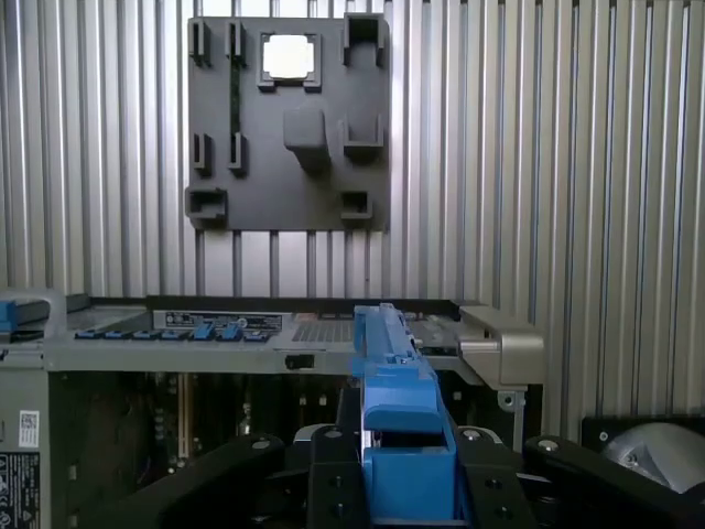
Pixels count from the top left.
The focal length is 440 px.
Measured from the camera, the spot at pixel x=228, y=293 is 17.9 in away.
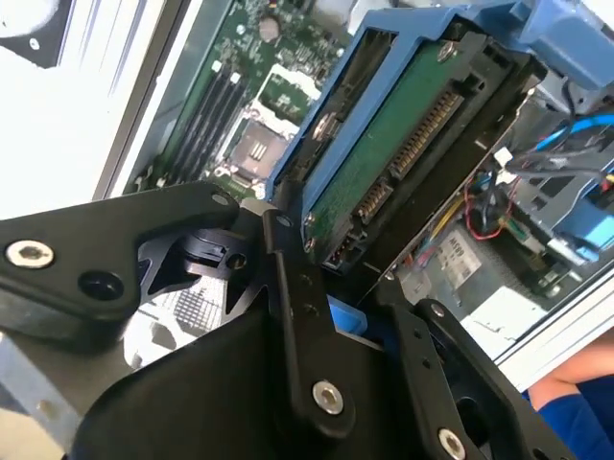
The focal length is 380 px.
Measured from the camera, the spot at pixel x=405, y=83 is 4.3 in away.
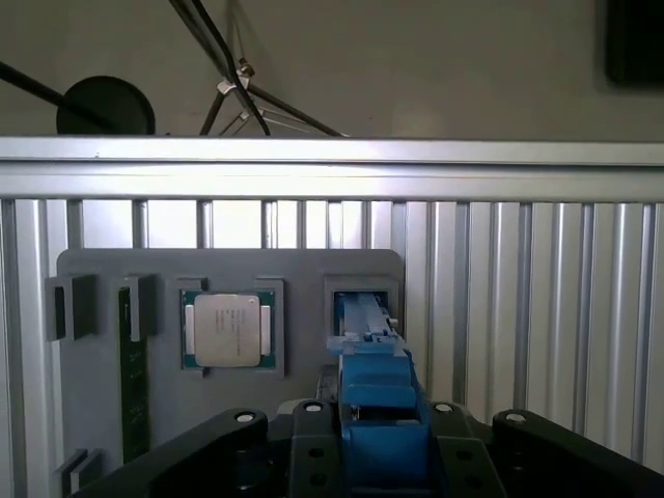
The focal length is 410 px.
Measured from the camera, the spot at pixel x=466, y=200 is 10.4 in away.
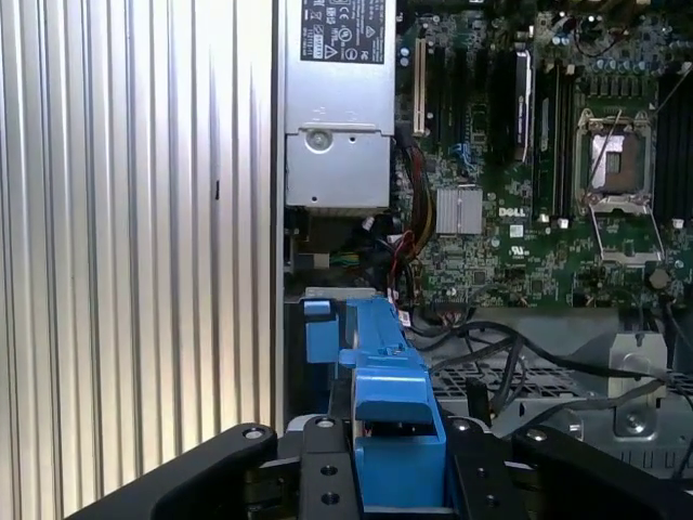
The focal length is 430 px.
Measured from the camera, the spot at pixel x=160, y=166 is 16.7 in away.
